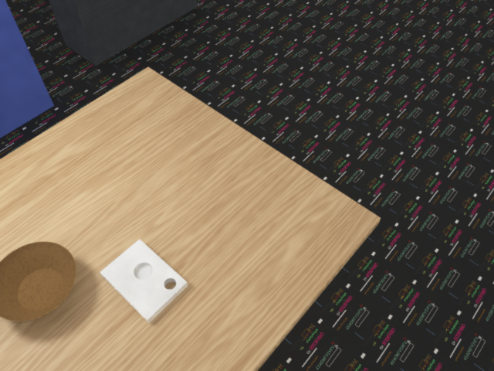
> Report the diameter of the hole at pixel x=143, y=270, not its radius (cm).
4 centimetres.
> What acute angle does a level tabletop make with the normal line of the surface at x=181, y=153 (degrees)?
90°.
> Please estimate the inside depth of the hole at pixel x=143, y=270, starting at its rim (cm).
1 centimetre.
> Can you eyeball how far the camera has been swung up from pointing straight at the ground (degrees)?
37°.
